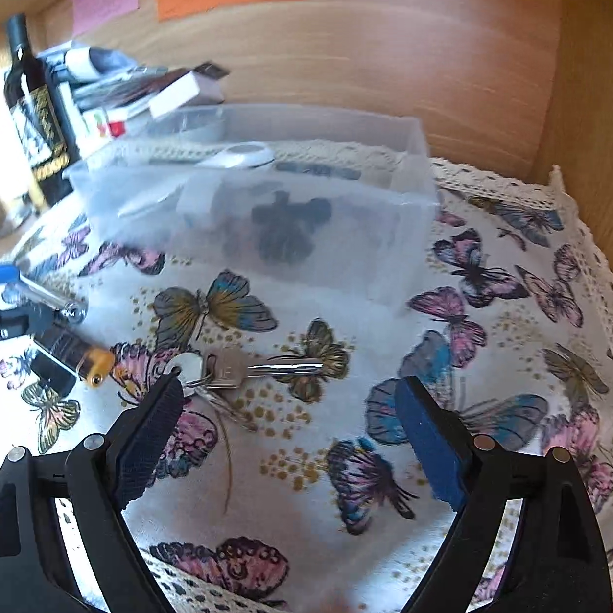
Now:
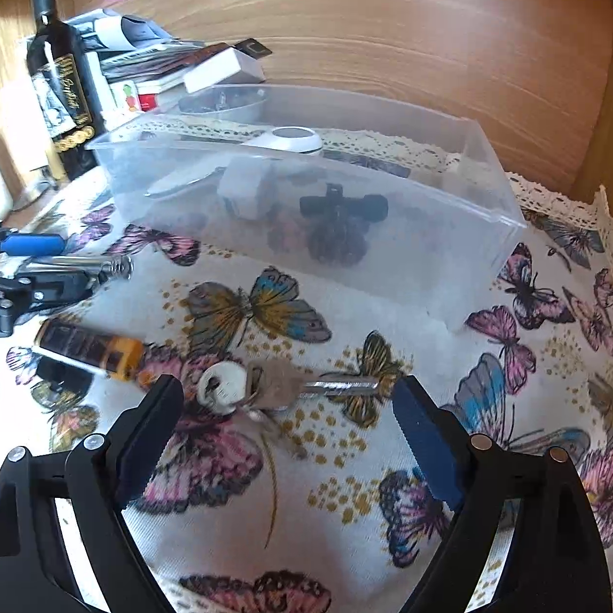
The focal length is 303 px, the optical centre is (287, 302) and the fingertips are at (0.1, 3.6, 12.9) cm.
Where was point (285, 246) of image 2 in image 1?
[239, 250]
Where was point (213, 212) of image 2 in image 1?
[176, 226]
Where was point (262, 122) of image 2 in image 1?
[223, 139]
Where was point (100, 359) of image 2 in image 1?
[76, 364]
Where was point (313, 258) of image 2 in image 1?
[263, 259]
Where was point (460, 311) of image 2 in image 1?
[401, 295]
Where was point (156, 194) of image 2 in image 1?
[127, 214]
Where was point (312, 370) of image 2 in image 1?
[260, 355]
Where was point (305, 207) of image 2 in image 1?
[256, 215]
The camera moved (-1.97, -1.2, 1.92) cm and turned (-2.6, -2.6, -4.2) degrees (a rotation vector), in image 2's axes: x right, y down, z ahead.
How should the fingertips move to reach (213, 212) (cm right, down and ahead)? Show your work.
In image 1: (176, 226)
Lens distortion: too large to triangulate
Depth ~ 16.5 cm
Right of the camera ~ -4.3 cm
Down from the camera ~ -5.1 cm
From the fingertips = (right, down, depth) - fingertips = (-4.3, -5.1, 16.5) - (0.1, 3.6, 12.9) = (-4.4, -8.7, 3.6) cm
Between the fingers? no
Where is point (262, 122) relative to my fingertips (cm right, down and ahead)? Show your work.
In image 1: (223, 139)
Lens distortion: too large to triangulate
Depth ~ 27.3 cm
Right of the camera ~ -2.6 cm
Down from the camera ~ -18.6 cm
From the fingertips = (right, down, depth) - fingertips = (-2.6, -18.6, 27.3) - (0.1, 3.6, 12.9) = (-2.7, -22.2, 14.4) cm
Between the fingers? no
